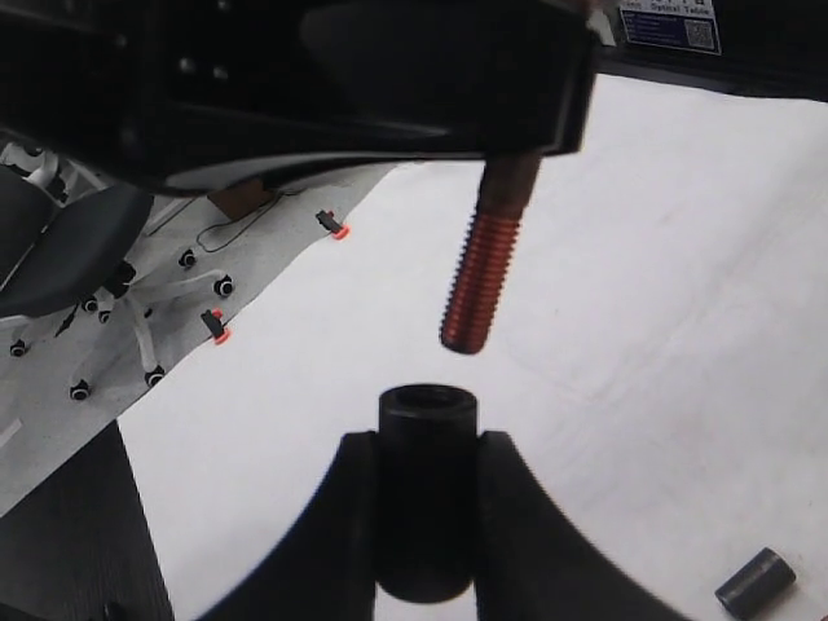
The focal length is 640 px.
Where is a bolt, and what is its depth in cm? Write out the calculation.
Position in the image: (510, 175)
Endpoints: (457, 352), (515, 155)
Size in the image = sqrt((515 - 457)**2 + (352 - 155)**2) = 205 px
Real size ~ 3.6 cm
Distance = focal length * real size / size in the image = 640 * 3.6 / 205 = 11.2 cm
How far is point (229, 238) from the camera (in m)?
2.327
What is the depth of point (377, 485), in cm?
9.8
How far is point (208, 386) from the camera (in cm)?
61.0
